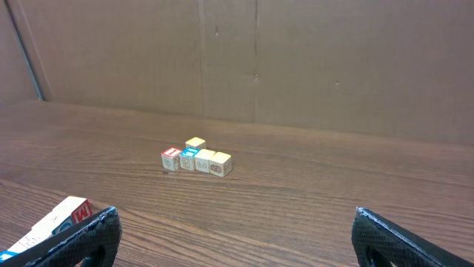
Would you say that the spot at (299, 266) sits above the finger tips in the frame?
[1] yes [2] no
2

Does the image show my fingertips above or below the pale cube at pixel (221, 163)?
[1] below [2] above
1

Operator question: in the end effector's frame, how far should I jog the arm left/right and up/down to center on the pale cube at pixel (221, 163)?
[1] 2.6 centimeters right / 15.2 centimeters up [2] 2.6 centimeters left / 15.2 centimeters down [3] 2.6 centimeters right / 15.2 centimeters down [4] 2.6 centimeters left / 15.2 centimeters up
2

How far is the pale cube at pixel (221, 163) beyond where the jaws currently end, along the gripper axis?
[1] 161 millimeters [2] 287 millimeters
2

